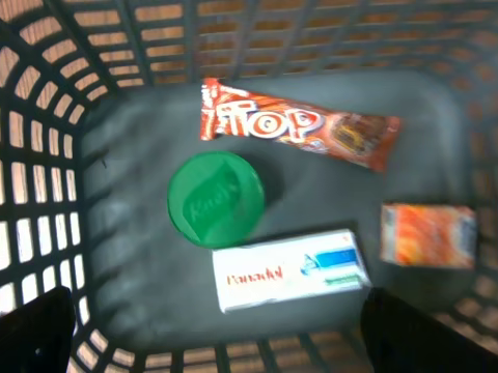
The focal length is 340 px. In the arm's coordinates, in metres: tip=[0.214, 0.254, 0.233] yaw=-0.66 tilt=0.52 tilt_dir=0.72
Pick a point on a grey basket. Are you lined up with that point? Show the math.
Grey basket: pixel (43, 103)
Going straight down, the gripper lands at: (197, 250)
Offset right in the image ≈ -0.107 m
Offset up in the image ≈ 0.098 m
Image right, in the arm's axes = (cos(yaw), sin(yaw)) = (cos(-0.66), sin(-0.66)) = (0.790, -0.613)
Image up, in the arm's axes = (-sin(yaw), cos(yaw)) = (0.613, 0.790)
Move = offset right · image right + offset up · image up = -0.107 · (0.790, -0.613) + 0.098 · (0.613, 0.790) = (-0.024, 0.143) m
Target = tip + move = (0.214, 0.254) + (-0.024, 0.143) = (0.190, 0.397) m
Length of the move = √((-0.024)² + 0.143²) = 0.145 m
Lined up (within 0.02 m)? 0.145 ≥ 0.02, so no
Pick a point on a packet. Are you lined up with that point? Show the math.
Packet: pixel (344, 135)
Going straight down, the gripper lands at: (197, 250)
Offset right in the image ≈ 0.133 m
Offset up in the image ≈ 0.093 m
Image right, in the arm's axes = (cos(yaw), sin(yaw)) = (cos(-0.66), sin(-0.66)) = (0.790, -0.613)
Image up, in the arm's axes = (-sin(yaw), cos(yaw)) = (0.613, 0.790)
Move = offset right · image right + offset up · image up = 0.133 · (0.790, -0.613) + 0.093 · (0.613, 0.790) = (0.162, -0.008) m
Target = tip + move = (0.214, 0.254) + (0.162, -0.008) = (0.376, 0.246) m
Length of the move = √(0.162² + (-0.008)²) = 0.162 m
Lined up (within 0.02 m)? 0.162 ≥ 0.02, so no
